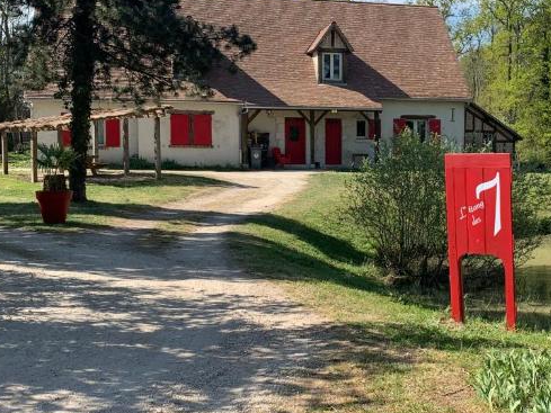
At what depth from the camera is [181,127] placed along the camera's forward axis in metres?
31.4

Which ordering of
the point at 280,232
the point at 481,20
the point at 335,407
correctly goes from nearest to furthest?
the point at 335,407, the point at 280,232, the point at 481,20

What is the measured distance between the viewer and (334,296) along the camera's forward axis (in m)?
10.0

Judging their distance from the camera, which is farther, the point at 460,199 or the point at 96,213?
the point at 96,213

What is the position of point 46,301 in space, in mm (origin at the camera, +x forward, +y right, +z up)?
(9319, -2495, -1046)

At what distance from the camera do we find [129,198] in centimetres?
2021

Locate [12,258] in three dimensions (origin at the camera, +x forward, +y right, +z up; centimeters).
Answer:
(1189, -364, -73)

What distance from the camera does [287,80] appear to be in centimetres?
3369

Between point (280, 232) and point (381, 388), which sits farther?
point (280, 232)

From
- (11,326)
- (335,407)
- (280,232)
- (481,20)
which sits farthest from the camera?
(481,20)

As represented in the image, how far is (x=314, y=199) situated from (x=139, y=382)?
1454cm

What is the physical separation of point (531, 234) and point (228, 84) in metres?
20.7

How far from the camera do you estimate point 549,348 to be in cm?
760

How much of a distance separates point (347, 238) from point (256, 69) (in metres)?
18.1

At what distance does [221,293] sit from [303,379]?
362cm

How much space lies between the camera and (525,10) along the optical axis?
4891cm

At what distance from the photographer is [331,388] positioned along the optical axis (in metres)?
6.18

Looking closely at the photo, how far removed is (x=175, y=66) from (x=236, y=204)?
166 inches

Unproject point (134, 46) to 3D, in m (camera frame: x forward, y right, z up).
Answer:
(17.12, -2.86, 3.30)

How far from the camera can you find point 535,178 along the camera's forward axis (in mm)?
13313

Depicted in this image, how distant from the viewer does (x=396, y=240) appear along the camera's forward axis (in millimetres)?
14046

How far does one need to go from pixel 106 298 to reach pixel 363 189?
5.90 metres
